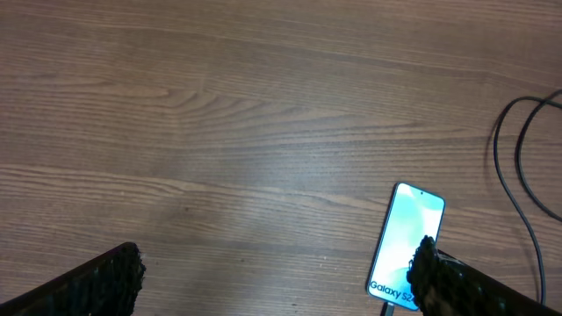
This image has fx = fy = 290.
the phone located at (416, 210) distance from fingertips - 36.0 cm
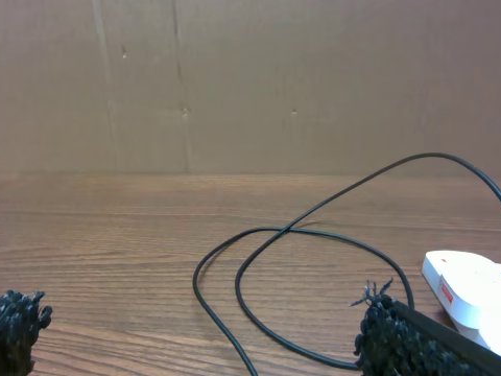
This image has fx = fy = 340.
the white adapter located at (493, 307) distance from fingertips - 28.1 cm
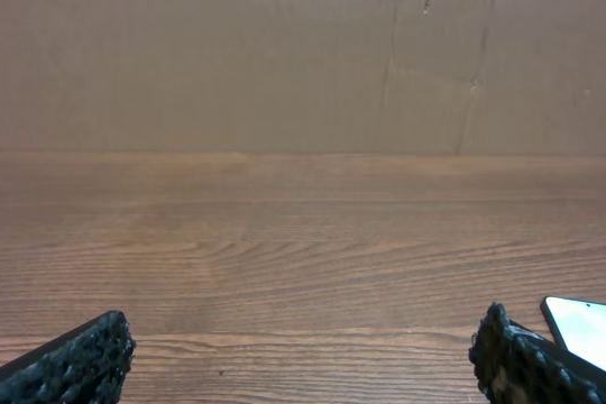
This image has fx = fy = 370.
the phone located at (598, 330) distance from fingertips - 32.8 cm
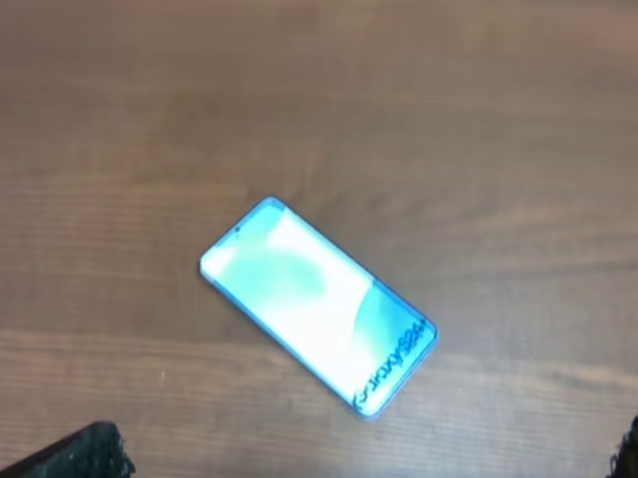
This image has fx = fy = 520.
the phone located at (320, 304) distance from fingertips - 25.8 cm
